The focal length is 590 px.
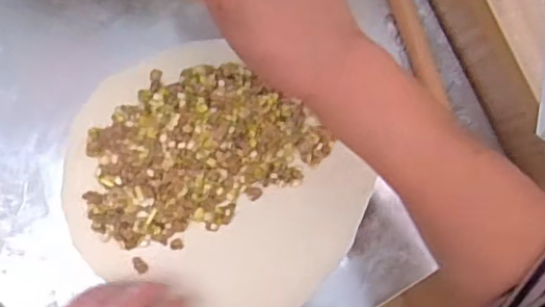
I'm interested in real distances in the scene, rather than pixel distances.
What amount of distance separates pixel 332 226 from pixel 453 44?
0.200 meters

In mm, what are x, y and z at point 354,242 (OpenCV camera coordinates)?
(71, 77, 497)

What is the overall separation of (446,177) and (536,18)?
7.62 inches

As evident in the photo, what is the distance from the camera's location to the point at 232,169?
484 mm

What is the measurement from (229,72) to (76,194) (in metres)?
0.150

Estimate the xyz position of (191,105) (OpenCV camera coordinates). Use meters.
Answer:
(-0.062, -0.037, 0.487)

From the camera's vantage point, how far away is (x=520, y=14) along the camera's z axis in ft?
1.419

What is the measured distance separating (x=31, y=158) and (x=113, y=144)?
0.061 meters

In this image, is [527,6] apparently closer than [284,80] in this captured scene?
No

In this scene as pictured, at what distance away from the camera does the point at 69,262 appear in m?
0.471

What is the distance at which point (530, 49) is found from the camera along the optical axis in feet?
1.417

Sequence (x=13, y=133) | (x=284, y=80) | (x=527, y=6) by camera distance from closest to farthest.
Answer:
(x=284, y=80) < (x=527, y=6) < (x=13, y=133)

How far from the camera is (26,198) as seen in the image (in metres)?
0.477

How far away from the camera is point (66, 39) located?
0.487 metres

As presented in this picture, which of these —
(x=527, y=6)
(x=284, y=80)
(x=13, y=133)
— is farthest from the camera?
(x=13, y=133)

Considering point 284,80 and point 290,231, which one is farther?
point 290,231

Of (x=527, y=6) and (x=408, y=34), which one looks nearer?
(x=527, y=6)

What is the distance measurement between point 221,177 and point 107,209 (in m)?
0.088

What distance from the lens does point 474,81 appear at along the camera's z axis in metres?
0.520

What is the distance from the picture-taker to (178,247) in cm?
47.7

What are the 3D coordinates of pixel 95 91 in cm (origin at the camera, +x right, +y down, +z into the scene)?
(-13.3, -4.6, 48.4)

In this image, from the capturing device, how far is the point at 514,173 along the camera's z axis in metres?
0.325

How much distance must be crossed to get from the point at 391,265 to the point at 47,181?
28.5cm
